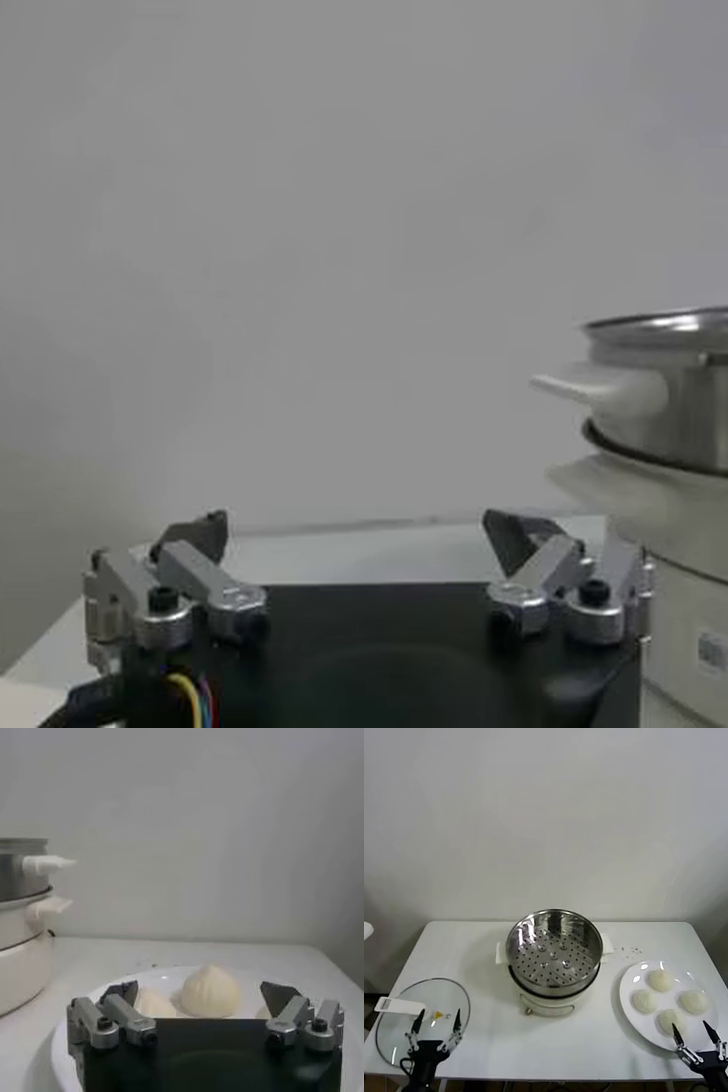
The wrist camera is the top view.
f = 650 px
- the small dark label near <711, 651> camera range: 0.334 meters
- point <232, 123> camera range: 0.667 meters
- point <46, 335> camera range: 0.690 meters
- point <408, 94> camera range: 0.668 meters
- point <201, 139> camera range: 0.668 meters
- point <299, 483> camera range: 0.719 meters
